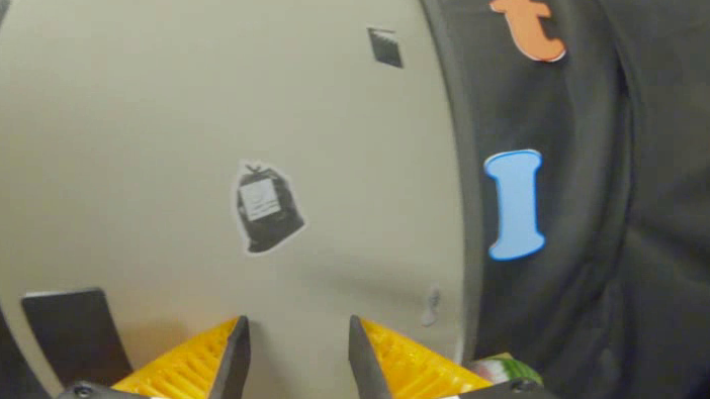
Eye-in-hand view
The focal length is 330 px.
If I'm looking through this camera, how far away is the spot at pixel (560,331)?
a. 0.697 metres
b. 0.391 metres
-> a
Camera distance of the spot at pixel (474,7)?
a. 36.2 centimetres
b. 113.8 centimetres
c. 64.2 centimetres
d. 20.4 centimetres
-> c
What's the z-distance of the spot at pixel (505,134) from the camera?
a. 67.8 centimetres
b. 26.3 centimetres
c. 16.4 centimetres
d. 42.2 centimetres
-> a
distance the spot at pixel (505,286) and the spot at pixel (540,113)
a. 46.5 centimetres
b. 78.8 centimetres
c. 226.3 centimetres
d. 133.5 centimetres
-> a
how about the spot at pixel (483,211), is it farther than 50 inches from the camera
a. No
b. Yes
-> a
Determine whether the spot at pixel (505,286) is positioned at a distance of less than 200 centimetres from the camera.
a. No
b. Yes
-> b
